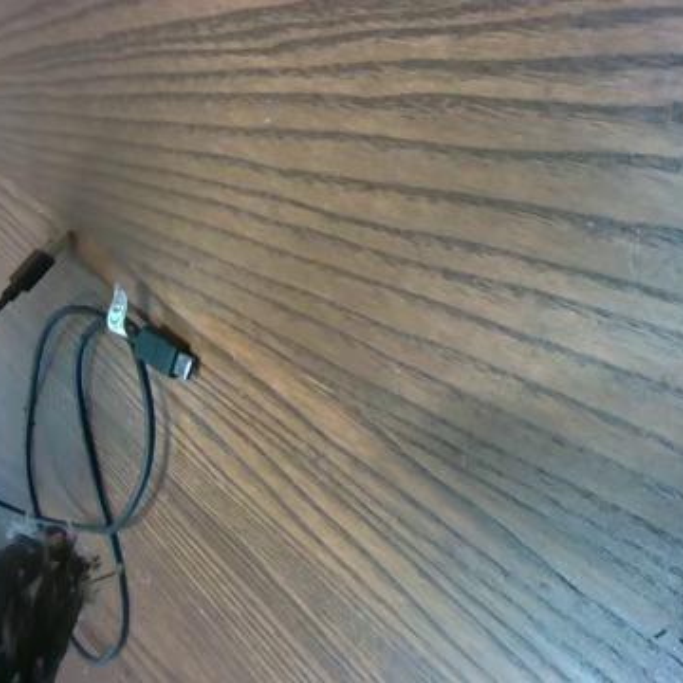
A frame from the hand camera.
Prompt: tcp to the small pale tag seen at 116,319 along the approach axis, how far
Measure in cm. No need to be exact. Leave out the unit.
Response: 15

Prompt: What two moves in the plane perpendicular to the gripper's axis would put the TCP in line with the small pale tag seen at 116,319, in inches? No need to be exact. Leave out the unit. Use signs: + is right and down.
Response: [-4, 1]

